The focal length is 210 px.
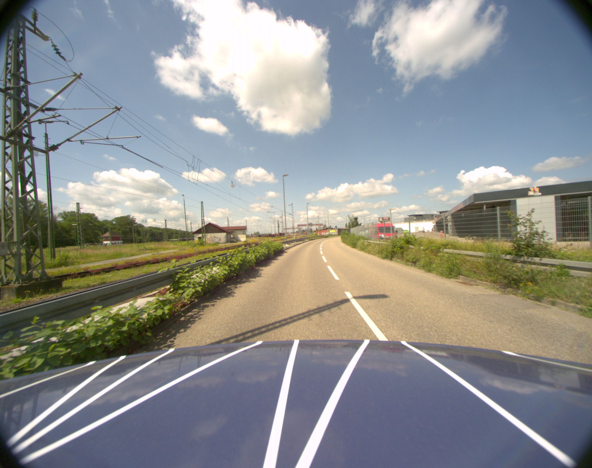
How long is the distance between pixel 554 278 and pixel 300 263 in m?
9.09

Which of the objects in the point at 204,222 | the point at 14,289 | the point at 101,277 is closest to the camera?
the point at 14,289

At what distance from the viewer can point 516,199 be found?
14.3 meters

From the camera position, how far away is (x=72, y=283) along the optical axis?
10295 millimetres

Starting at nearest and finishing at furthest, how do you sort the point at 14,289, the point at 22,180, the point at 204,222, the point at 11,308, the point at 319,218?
1. the point at 11,308
2. the point at 14,289
3. the point at 22,180
4. the point at 204,222
5. the point at 319,218

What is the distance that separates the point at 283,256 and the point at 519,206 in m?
16.7

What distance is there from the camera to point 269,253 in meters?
12.9

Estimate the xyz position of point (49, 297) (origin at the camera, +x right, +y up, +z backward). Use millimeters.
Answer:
(-9299, -2281, -7796)

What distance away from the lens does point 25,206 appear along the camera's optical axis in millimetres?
7957

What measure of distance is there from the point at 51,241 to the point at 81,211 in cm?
4956

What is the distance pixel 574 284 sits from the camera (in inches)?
162

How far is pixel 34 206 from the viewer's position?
26.0 feet

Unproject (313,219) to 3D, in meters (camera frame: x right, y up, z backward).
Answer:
(5.32, 5.49, -69.25)

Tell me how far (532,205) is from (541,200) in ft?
1.61

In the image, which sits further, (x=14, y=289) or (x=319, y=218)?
(x=319, y=218)

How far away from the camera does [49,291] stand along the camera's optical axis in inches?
314

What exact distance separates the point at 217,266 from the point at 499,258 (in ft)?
26.6

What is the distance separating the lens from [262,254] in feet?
36.4

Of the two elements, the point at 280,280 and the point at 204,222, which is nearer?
the point at 280,280

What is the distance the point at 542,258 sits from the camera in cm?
489

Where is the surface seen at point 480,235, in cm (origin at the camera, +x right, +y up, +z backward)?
(916, 6, -1037)

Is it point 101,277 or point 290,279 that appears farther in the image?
point 101,277

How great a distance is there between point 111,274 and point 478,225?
69.7 ft
